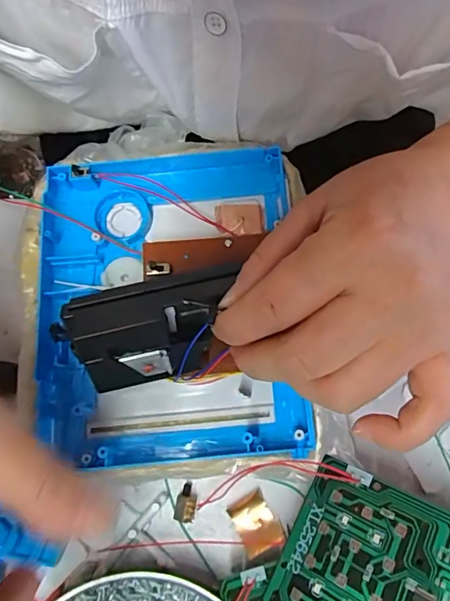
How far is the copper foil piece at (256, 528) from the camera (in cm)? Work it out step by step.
Edges: (250, 491), (276, 551)
Physical size ≈ 3.4 cm
Size in pixels = √((276 - 250)² + (551 - 491)²) = 65 px
Focal length ≈ 470 px
Depth = focal length · physical size / size in pixels = 470 · 3.4 / 65 = 24.6 cm
